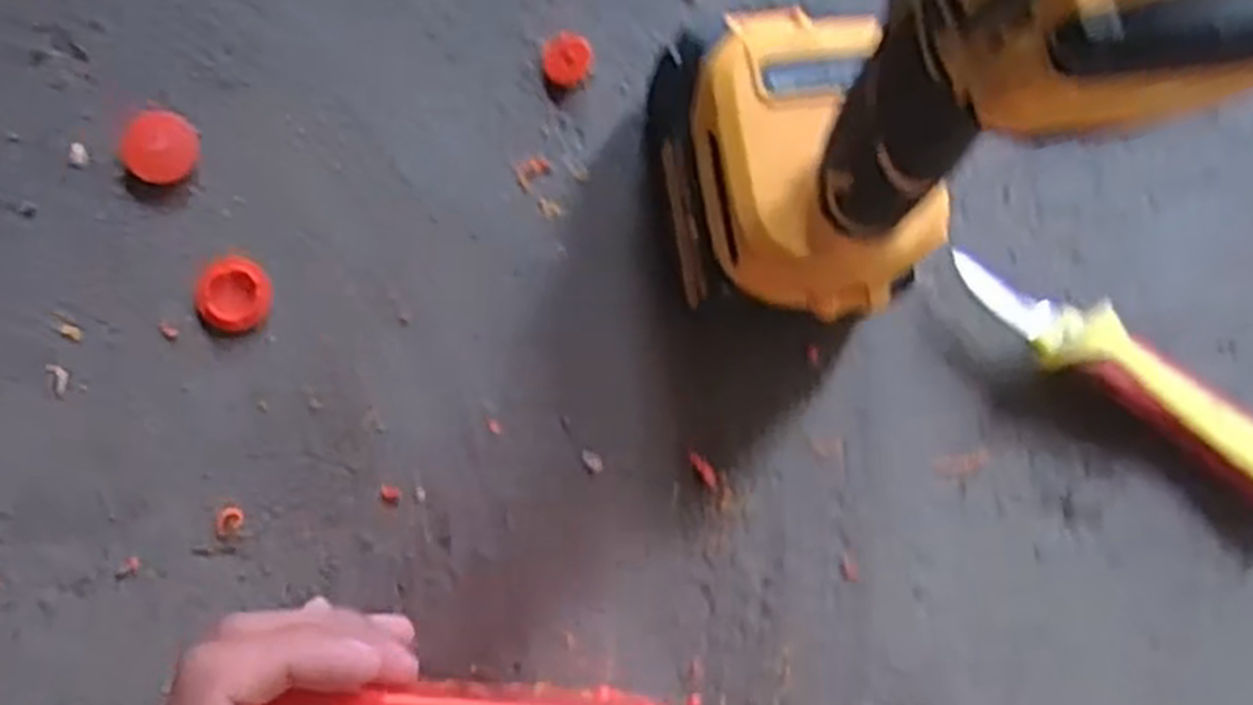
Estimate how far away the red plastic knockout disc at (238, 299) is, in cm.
40.0
